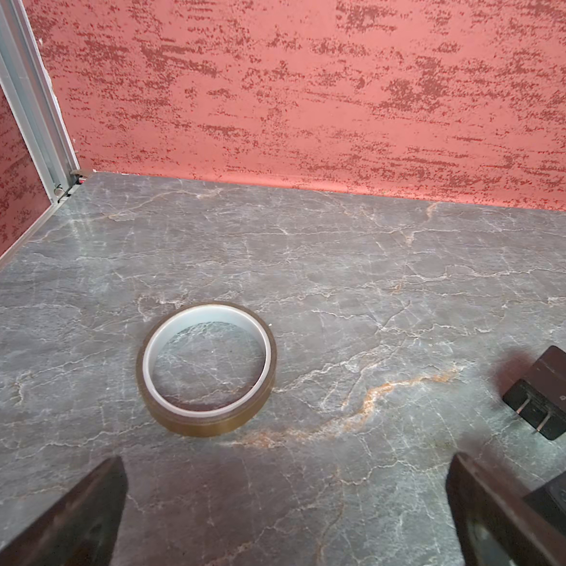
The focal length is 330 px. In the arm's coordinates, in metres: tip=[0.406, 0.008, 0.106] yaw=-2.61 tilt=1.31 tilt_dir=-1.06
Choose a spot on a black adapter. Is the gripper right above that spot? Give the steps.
Black adapter: at (551, 396)
Where the gripper would land: (268, 560)
Gap right in the picture ≈ 0.175 m
Gap up in the picture ≈ 0.073 m
Picture right, in the arm's axes = (cos(yaw), sin(yaw)) = (cos(-2.61), sin(-2.61)) = (-0.862, -0.507)
Picture up, in the arm's axes = (-sin(yaw), cos(yaw)) = (0.507, -0.862)
Move = gap right × picture right + gap up × picture up = 0.175 × (-0.862, -0.507) + 0.073 × (0.507, -0.862) = (-0.114, -0.152) m
Target = tip + move = (0.406, 0.008) + (-0.114, -0.152) = (0.292, -0.144) m
Length of the move = √((-0.114)² + (-0.152)²) = 0.190 m
Lined up (within 0.02 m)? 0.190 ≥ 0.02, so no
